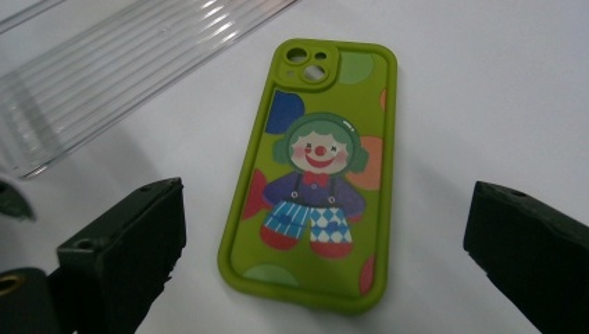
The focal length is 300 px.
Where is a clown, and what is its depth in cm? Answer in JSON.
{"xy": [311, 195], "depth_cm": 14.6}
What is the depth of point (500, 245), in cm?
7.9
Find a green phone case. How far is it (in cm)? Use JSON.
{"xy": [303, 251], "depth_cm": 13.5}
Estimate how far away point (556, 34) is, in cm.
18.9
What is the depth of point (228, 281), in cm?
13.2
